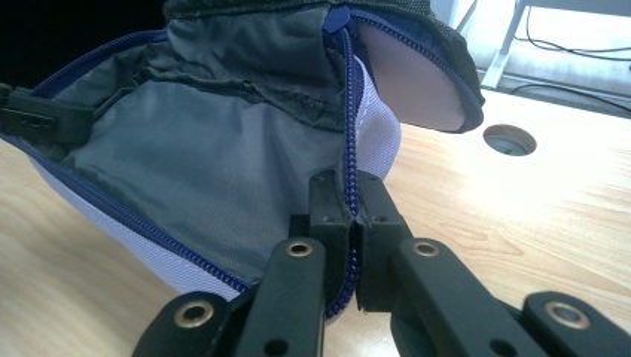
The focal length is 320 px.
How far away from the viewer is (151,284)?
0.244 m

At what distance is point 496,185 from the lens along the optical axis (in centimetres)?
28.6

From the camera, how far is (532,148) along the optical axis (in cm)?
31.7

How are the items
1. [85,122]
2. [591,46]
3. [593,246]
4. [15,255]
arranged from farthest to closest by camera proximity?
1. [591,46]
2. [15,255]
3. [593,246]
4. [85,122]

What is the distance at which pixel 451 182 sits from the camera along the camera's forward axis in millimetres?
292

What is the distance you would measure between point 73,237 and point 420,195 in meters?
0.304

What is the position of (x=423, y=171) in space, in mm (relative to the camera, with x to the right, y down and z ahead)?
(101, -6, 303)

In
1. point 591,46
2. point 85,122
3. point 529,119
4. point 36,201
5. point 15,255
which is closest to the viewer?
point 85,122

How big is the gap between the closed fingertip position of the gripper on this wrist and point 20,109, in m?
0.199

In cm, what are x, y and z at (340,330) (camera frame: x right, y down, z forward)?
(1.7, 10.1, 21.2)

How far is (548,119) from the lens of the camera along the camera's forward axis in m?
0.341

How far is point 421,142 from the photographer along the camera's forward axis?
1.084 feet

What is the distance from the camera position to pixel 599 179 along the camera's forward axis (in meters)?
0.282

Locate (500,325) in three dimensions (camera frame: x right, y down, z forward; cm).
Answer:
(2.9, 2.3, 5.1)

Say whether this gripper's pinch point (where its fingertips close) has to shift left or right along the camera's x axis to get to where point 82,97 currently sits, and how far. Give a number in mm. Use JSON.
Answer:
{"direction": "left", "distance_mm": 161}

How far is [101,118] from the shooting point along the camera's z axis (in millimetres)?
216

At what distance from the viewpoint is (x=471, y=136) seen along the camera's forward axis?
333mm

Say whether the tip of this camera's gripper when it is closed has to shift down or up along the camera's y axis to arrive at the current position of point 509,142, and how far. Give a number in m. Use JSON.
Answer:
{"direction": "up", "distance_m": 0.043}

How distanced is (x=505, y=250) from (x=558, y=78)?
1034 millimetres

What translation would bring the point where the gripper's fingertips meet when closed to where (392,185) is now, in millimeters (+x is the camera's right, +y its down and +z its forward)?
(61, 0, 182)

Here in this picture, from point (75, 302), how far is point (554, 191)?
1.294 feet

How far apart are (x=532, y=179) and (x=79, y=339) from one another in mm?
377

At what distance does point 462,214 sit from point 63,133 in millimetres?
294

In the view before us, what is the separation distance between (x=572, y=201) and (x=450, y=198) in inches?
3.90

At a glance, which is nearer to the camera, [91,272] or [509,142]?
[91,272]

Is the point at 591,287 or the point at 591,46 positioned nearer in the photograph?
the point at 591,287

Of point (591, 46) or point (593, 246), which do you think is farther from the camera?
point (591, 46)
